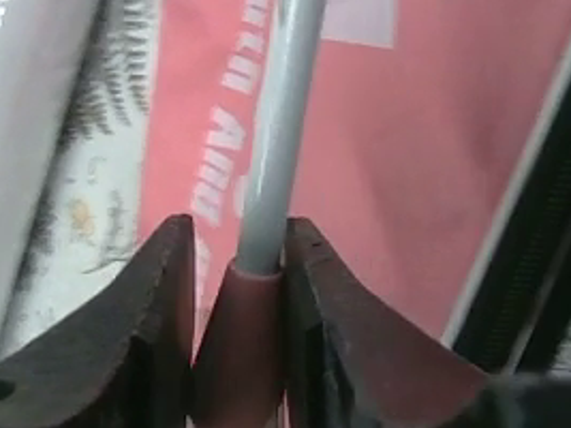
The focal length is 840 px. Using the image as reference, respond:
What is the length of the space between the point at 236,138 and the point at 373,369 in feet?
0.517

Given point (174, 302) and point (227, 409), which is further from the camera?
point (227, 409)

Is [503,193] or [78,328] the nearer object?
[78,328]

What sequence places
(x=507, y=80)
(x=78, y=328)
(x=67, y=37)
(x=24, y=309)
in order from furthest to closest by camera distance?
1. (x=24, y=309)
2. (x=67, y=37)
3. (x=507, y=80)
4. (x=78, y=328)

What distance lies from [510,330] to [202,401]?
0.087 m

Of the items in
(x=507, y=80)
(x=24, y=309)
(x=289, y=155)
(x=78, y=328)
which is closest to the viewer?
(x=78, y=328)

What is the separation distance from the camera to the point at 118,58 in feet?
1.031

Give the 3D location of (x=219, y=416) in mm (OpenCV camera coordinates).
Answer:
(-10, 30, 130)

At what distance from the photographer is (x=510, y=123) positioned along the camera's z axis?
17.3 centimetres

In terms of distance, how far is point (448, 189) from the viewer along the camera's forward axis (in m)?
0.185

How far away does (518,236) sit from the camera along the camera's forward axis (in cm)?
17.9

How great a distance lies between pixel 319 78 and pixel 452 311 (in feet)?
0.211

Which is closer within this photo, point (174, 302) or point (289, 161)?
point (174, 302)

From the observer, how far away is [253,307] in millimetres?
128

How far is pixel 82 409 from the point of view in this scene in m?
0.068

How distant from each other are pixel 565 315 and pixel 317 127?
2.83 inches

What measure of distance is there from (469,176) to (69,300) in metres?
0.222

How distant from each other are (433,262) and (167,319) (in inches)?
4.01

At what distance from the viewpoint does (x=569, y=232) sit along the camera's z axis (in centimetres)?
18.7

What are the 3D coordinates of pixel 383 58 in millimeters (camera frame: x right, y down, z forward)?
(23, -36, 193)

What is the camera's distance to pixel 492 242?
0.180 m

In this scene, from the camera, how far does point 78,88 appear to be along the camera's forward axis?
0.336 metres

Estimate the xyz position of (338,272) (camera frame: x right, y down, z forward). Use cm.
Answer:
(0.7, 0.8, 11.7)
